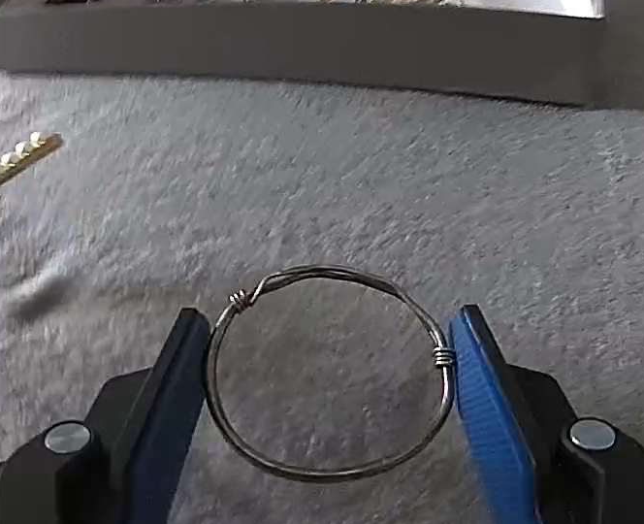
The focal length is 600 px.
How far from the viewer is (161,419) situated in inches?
3.58

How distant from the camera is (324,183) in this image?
0.626ft

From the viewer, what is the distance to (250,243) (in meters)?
0.177

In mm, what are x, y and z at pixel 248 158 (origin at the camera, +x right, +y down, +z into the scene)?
(-25, -35, 202)

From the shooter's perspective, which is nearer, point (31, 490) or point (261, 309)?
point (31, 490)

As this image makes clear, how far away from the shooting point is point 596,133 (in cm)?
19.4

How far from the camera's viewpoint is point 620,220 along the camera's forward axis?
167 millimetres

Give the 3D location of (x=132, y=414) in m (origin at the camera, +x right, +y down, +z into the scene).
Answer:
(-0.030, 0.025, 0.089)

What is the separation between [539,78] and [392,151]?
2.44 inches

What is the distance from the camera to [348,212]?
7.17 inches

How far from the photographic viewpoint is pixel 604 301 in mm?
150

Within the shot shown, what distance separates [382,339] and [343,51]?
11.4 cm

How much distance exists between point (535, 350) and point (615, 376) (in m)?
0.022

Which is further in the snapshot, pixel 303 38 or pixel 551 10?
pixel 551 10

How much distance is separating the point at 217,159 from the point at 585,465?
0.161 m

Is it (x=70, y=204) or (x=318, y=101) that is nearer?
(x=70, y=204)

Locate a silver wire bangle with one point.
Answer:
[332,381]

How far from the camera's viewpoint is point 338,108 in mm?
216
